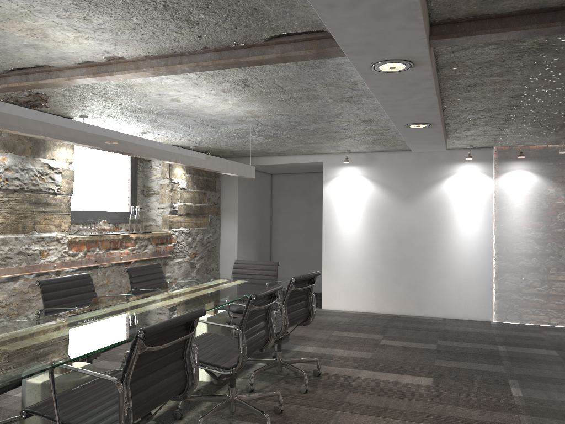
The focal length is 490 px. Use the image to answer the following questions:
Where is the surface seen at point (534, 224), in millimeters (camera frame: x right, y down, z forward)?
(1423, 70, 2765)

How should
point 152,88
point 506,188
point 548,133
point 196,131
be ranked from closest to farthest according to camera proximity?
1. point 548,133
2. point 152,88
3. point 506,188
4. point 196,131

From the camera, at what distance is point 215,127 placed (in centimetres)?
486

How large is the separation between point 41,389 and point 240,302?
256 centimetres

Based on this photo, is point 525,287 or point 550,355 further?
point 525,287

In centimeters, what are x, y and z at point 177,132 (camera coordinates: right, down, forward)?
(-110, -84, 517)

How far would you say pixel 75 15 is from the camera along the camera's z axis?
2.17 m

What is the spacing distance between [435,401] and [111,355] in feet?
9.18

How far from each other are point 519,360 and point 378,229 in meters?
3.22

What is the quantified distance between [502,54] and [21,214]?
3.67 m

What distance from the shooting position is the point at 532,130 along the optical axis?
9.33 feet

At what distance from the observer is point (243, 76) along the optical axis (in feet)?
10.1

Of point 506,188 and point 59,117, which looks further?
point 506,188

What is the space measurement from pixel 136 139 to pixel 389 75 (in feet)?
4.96

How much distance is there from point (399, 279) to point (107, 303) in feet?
13.9

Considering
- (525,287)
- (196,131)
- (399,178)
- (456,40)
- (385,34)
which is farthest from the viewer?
(399,178)

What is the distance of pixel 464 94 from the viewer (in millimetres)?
3500

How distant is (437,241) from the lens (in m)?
6.25

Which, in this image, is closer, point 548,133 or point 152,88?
point 548,133

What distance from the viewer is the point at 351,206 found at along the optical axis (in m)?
6.64

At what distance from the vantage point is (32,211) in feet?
13.4

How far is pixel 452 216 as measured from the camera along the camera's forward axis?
20.3ft

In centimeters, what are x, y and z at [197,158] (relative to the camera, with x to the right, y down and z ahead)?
(-63, -40, 362)
